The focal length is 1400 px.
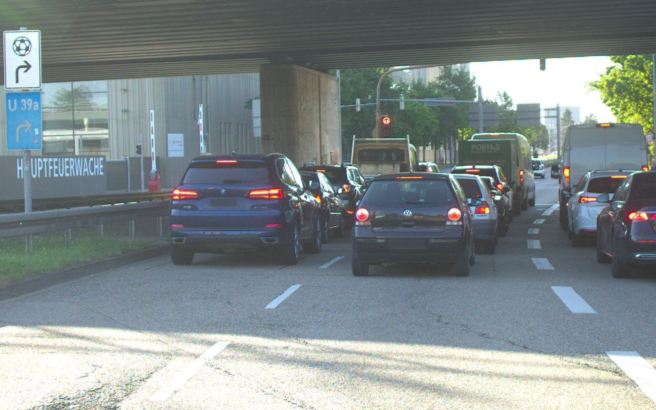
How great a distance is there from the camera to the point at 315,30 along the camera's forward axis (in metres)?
37.3

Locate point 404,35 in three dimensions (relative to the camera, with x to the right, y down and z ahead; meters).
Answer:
(2.18, -4.80, 39.96)

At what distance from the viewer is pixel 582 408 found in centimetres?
883

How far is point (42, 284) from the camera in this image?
17.3 m

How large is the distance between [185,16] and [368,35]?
8.42 m

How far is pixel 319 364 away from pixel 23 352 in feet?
8.06

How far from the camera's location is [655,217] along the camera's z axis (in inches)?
722

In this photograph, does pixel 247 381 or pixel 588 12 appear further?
pixel 588 12

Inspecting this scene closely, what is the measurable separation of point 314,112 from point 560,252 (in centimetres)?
2246

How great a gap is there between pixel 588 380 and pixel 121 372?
337cm

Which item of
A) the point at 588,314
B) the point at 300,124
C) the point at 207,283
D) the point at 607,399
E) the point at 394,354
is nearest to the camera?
the point at 607,399

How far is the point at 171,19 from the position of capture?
33696 millimetres

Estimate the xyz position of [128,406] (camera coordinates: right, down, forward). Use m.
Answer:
(-1.26, 1.26, 8.82)

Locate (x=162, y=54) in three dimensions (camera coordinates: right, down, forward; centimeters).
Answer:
(-527, -475, 4460)

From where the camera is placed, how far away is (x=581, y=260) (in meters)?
22.2

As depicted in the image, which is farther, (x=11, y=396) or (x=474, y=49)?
(x=474, y=49)

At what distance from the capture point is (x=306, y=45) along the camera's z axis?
42.8m

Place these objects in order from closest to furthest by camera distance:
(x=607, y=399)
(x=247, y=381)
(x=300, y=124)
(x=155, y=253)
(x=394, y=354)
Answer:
(x=607, y=399), (x=247, y=381), (x=394, y=354), (x=155, y=253), (x=300, y=124)

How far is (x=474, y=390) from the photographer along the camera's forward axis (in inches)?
376

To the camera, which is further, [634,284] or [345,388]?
[634,284]

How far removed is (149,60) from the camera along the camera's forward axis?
47568mm

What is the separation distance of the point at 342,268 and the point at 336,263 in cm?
123

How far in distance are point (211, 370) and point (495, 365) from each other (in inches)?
85.8
